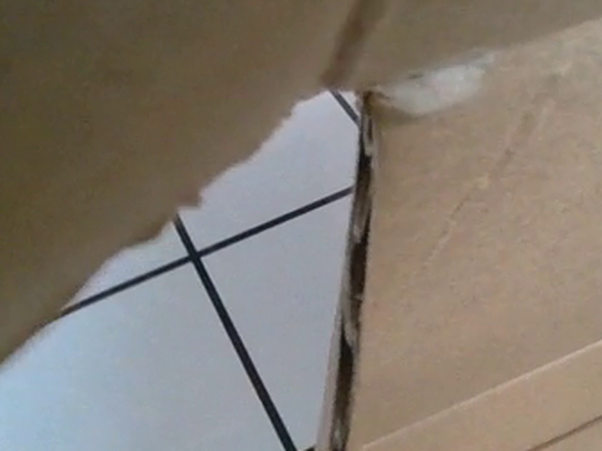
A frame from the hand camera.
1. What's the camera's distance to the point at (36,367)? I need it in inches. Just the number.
10.9
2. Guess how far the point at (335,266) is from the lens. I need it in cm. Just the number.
29.5
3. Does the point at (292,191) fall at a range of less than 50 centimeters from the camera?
Yep
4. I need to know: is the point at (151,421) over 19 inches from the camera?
Nope
